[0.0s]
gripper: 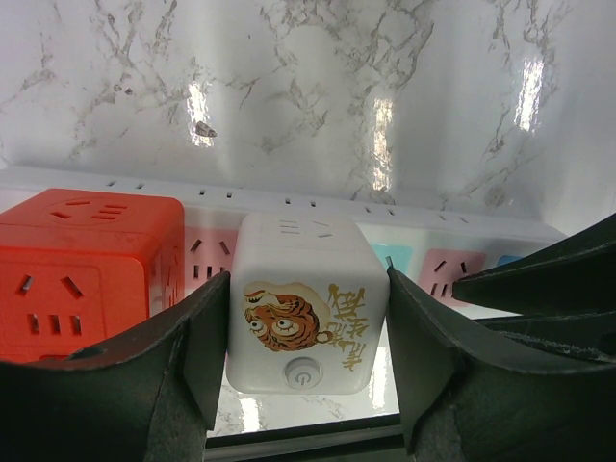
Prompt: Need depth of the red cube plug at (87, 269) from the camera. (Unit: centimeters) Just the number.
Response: 11.6

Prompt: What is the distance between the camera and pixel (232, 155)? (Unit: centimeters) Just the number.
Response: 19.4

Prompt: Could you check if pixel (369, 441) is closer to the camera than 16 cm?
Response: nope

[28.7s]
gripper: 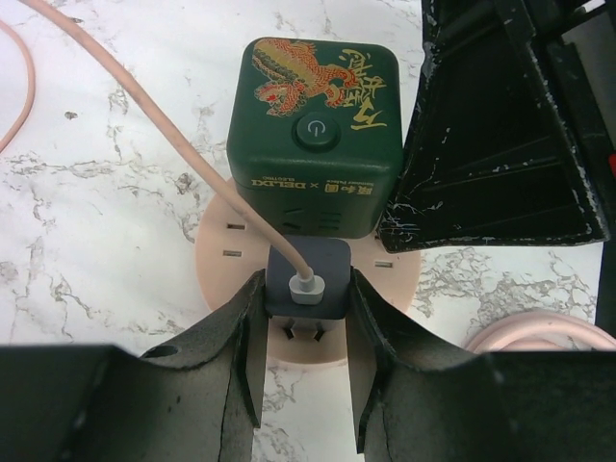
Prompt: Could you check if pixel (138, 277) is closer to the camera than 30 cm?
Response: yep

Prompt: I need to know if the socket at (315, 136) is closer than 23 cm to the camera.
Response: yep

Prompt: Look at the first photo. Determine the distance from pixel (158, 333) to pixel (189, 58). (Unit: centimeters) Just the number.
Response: 13.8

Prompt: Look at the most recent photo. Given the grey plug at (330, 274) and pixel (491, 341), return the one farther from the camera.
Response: pixel (491, 341)

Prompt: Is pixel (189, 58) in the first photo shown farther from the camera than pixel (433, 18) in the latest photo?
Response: yep

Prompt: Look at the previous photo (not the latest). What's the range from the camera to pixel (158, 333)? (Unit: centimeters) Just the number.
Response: 8.6

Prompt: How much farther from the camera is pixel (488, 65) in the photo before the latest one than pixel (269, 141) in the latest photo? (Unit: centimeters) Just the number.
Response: 7.4

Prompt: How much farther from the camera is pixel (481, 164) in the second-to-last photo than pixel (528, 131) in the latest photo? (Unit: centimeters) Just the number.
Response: 11.3

